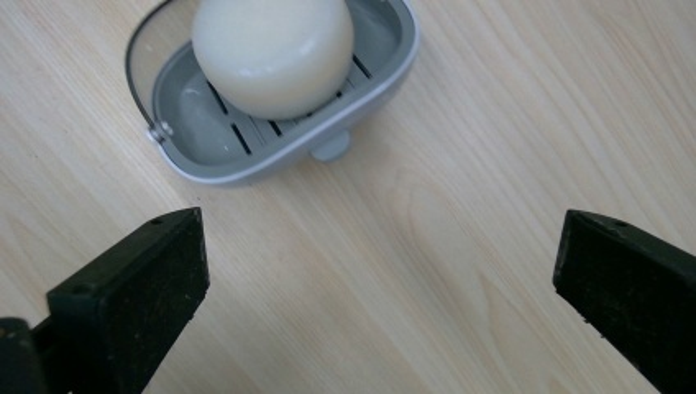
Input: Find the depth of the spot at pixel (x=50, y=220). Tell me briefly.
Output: It's roughly 201 mm from the lens.
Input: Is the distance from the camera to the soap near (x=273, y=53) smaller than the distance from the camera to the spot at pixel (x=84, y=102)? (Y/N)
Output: Y
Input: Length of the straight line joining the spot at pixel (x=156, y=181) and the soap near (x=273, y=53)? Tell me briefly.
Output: Best guess: 114 mm.
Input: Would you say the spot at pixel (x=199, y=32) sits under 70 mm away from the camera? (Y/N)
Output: N
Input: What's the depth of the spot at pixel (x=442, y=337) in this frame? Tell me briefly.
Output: 222 mm.
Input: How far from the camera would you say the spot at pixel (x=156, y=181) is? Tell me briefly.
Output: 204 mm or so.
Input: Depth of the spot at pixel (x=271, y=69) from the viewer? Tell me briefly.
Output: I'd estimate 140 mm.
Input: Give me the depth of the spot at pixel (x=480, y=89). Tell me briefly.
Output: It's about 216 mm away.
